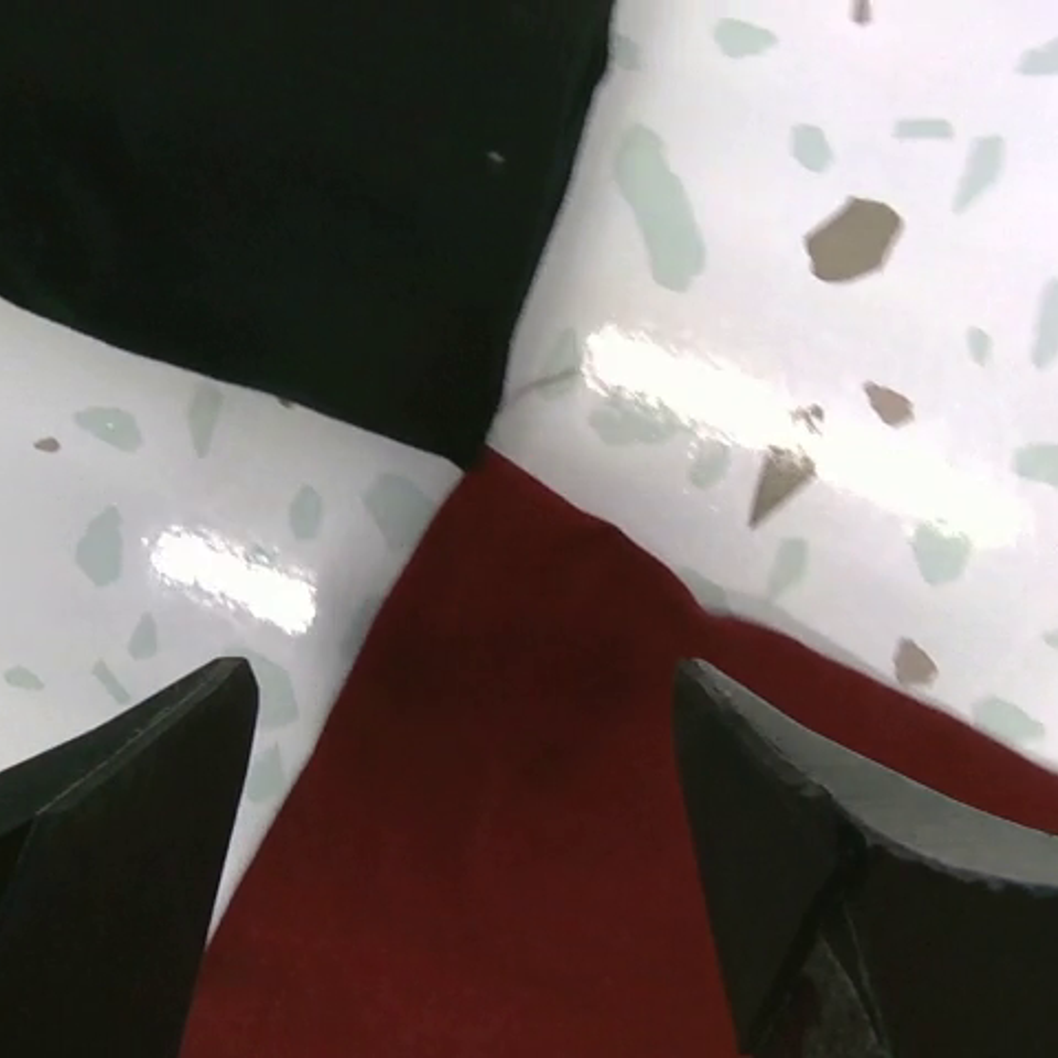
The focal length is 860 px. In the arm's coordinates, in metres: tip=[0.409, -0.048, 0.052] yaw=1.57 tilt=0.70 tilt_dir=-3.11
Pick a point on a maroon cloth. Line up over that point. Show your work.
Maroon cloth: pixel (472, 887)
Where the gripper would land: (471, 629)
Error right in the picture ≈ 0.000 m
Error up in the picture ≈ -0.060 m
Picture right, in the arm's axes = (cos(yaw), sin(yaw)) = (cos(1.57), sin(1.57)) = (0.001, 1.000)
Picture up, in the arm's axes = (-sin(yaw), cos(yaw)) = (-1.000, 0.001)
Move = error right × picture right + error up × picture up = 0.000 × (0.001, 1.000) + (-0.060) × (-1.000, 0.001) = (0.060, 0.000) m
Goal = tip + move = (0.409, -0.048) + (0.060, 0.000) = (0.469, -0.048) m
Distance to move = √(0.060² + 0.000²) = 0.060 m
Lined up before the move (within 0.02 m)? 0.060 ≥ 0.02, so no
